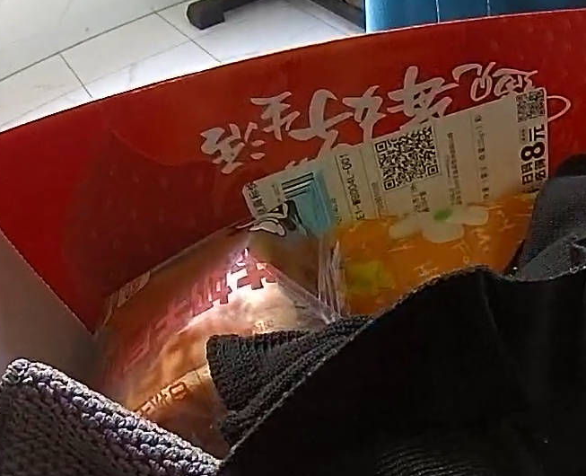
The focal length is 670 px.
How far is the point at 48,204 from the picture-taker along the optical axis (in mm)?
238

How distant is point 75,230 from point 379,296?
0.383 ft

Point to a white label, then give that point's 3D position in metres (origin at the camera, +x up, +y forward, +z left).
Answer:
(422, 167), at (0.030, 0.270, -0.052)

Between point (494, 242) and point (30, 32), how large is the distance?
180.0 centimetres

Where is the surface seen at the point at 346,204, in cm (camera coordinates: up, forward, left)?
(1.4, 27.3, -2.2)

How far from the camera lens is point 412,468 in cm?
12.4

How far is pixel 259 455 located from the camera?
0.123 meters

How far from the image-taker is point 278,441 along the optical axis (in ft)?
0.406

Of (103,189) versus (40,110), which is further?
(40,110)

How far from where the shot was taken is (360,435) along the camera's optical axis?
12.8 centimetres

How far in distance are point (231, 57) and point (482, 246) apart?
1425mm

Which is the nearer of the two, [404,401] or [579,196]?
[404,401]

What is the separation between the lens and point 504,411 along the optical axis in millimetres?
140

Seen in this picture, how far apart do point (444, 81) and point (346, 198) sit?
0.062 m

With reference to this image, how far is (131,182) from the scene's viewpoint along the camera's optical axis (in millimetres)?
243

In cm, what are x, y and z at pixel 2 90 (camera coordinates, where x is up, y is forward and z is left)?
(43.3, 171.1, 79.6)

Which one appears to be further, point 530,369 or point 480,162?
point 480,162

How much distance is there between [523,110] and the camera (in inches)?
10.34
